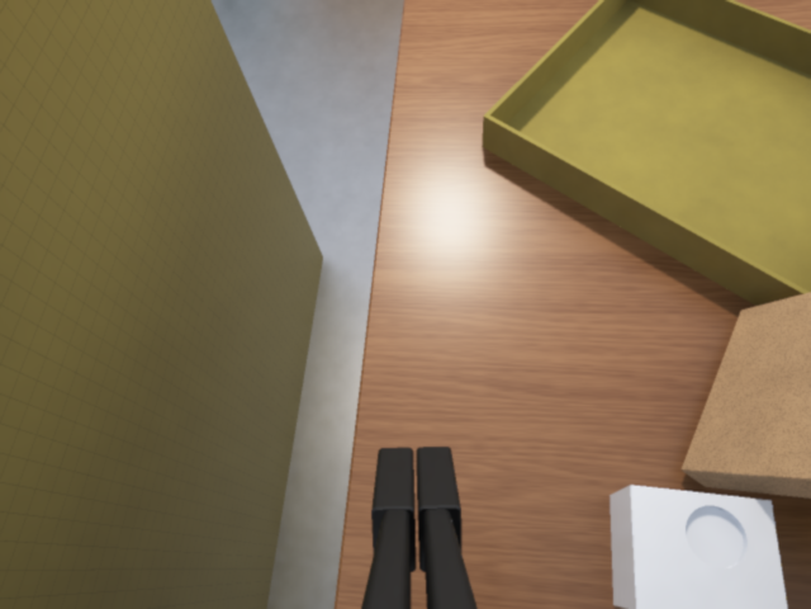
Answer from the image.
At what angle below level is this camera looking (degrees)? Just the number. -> 64
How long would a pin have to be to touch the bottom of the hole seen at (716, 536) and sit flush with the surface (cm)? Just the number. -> 0.5
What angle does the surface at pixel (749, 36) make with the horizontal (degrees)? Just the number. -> 90
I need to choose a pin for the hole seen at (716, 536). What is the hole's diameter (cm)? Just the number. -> 3.1
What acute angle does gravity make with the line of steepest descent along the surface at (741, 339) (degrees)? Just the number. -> 24
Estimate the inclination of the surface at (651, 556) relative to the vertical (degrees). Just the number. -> 90
